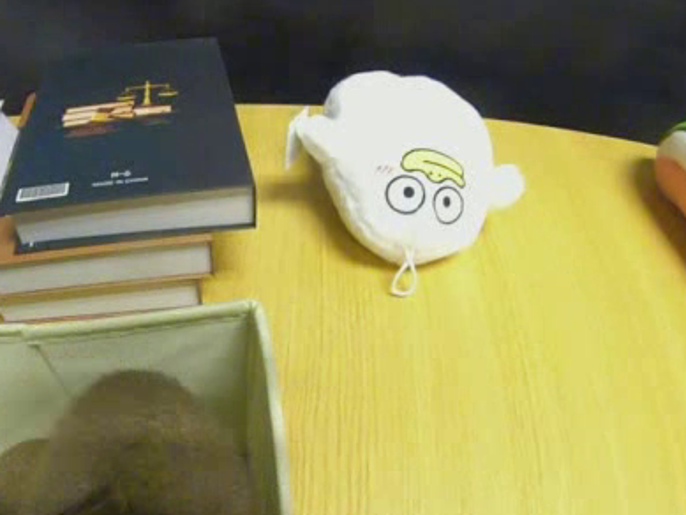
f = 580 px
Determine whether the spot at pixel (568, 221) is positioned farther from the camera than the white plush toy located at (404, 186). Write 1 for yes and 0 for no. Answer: 1
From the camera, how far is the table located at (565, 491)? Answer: 0.349 metres, roughly.
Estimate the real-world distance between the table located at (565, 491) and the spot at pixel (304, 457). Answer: approx 0.186 metres
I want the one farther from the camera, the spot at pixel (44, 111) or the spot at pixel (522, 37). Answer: the spot at pixel (522, 37)
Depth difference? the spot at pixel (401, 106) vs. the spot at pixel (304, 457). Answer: That's about 0.117 metres.
